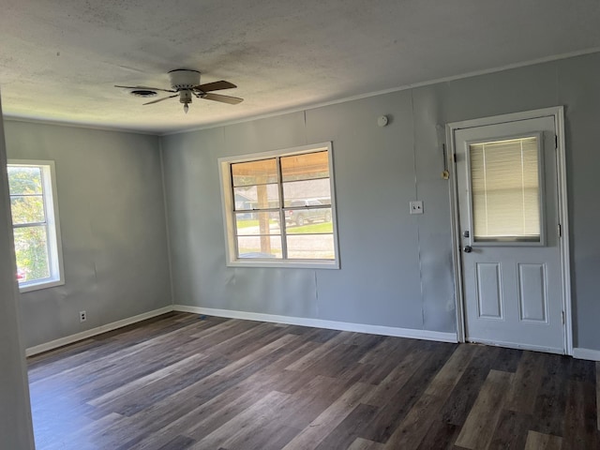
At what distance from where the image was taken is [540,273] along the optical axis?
12.1 ft

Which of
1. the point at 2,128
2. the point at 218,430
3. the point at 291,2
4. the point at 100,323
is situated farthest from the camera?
the point at 100,323

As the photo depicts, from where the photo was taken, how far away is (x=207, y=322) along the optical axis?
5.38 meters

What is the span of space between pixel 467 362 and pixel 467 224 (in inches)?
47.7

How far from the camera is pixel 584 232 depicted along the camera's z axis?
11.4 feet

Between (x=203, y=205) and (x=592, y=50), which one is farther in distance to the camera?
(x=203, y=205)

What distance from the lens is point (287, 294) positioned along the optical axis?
16.7ft

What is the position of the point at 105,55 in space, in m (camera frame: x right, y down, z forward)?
(-1.26, -1.10, 2.80)

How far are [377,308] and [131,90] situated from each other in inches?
122

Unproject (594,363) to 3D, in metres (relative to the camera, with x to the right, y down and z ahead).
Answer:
(2.35, 1.10, 3.43)

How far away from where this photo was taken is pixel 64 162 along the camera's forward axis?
4.86 meters

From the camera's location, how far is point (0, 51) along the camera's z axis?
8.55 ft

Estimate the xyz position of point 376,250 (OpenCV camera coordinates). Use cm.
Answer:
(79, 27, 444)

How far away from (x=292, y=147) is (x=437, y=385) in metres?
2.87

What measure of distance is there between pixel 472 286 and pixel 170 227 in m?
4.01

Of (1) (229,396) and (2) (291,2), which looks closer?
(2) (291,2)

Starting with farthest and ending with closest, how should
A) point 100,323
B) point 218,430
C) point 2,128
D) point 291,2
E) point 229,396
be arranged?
point 100,323 > point 229,396 > point 218,430 > point 291,2 > point 2,128

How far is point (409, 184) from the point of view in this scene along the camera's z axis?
4.21 meters

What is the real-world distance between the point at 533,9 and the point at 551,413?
2455 mm

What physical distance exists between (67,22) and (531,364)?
3.98 m

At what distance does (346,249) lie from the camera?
4.62 metres

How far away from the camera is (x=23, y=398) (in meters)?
1.59

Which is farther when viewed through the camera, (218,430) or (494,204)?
(494,204)
